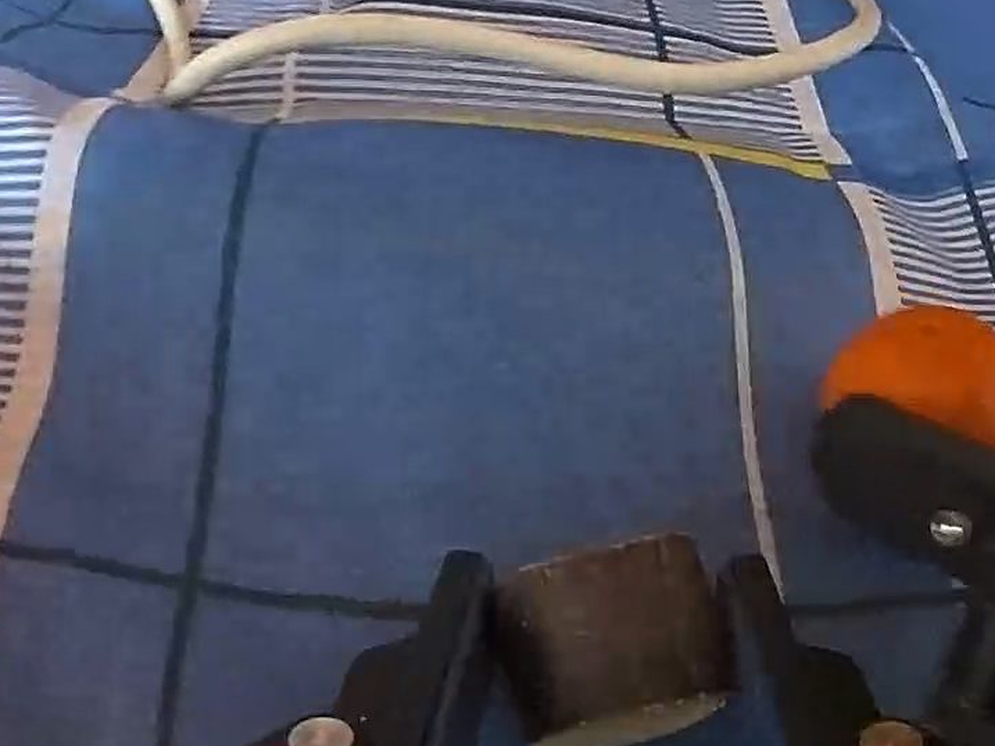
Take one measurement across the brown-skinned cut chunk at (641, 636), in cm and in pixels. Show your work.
Real size ≈ 3.0 cm
Edge pixels: (508, 678), (726, 611)
Size in pixels = √((726 - 508)² + (678 - 611)²) = 228 px
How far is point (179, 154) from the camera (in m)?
0.143
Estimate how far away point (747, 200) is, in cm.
18.3
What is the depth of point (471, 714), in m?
0.092
